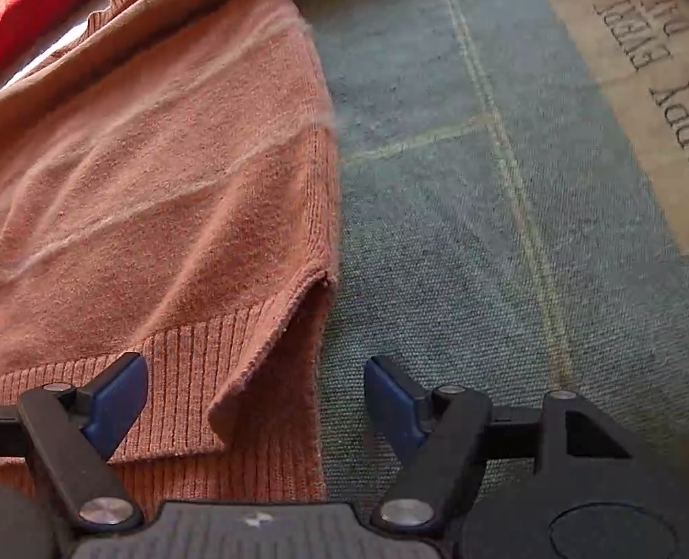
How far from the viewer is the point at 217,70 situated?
0.289 metres

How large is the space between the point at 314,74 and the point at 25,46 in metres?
0.764

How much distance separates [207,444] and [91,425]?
0.062 meters

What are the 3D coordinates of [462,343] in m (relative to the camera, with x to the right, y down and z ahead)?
(0.038, 0.021, 0.161)

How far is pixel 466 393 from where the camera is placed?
0.327 feet

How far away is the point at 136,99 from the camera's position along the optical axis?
12.45 inches

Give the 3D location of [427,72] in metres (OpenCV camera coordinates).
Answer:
(0.043, -0.099, 0.230)

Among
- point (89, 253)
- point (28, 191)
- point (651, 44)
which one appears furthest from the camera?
point (28, 191)

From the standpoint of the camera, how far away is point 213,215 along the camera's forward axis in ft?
0.687

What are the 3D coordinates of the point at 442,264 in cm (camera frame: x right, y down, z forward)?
(3.4, -0.5, 17.7)

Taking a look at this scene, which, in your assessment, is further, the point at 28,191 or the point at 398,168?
the point at 28,191

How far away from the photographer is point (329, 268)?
0.577 ft

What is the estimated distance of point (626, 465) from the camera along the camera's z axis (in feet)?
0.215

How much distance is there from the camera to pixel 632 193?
159mm

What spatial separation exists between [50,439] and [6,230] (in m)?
0.285

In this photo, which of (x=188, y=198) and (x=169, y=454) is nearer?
(x=169, y=454)

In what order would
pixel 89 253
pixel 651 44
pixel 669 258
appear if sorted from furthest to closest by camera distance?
pixel 89 253, pixel 651 44, pixel 669 258

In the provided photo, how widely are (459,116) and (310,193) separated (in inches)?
2.91

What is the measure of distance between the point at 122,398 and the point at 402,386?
65mm

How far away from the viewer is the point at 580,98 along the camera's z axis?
0.613 feet

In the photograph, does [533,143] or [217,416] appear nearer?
[217,416]

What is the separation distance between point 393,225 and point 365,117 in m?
0.068

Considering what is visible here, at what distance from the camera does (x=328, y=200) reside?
7.89 inches
